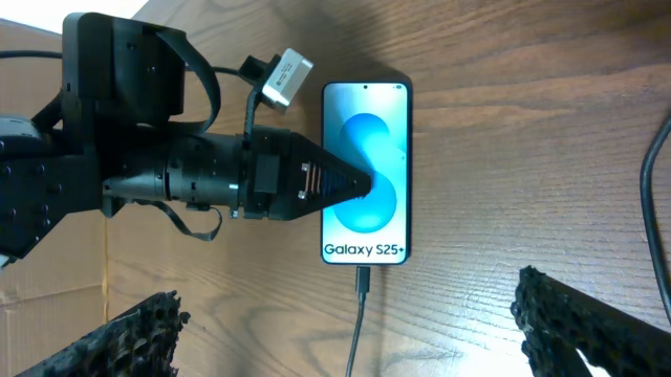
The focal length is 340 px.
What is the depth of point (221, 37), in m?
0.49
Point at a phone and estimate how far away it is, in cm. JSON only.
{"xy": [367, 108], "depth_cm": 29.6}
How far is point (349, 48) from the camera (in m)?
0.34
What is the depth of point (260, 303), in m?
0.43
